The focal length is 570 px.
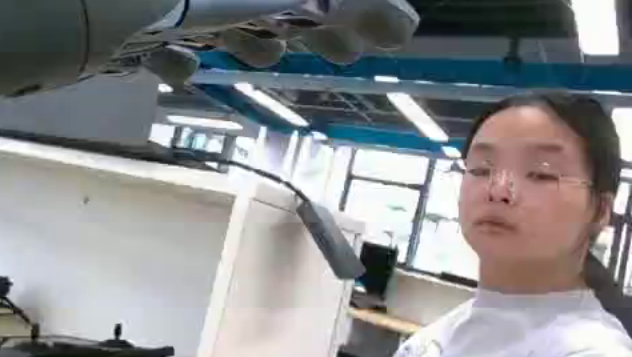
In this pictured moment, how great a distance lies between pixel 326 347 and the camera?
0.56 meters

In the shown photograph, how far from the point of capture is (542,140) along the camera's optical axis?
0.68 m

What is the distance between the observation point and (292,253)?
19.73 inches

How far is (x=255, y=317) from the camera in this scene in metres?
0.47

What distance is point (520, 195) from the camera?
2.249ft

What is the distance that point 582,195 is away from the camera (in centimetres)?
68.5

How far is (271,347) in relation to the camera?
0.49 m

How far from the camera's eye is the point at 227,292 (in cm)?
44.1

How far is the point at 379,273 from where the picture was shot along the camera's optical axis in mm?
2536

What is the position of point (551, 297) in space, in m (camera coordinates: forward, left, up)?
(0.708, -0.280, -0.144)
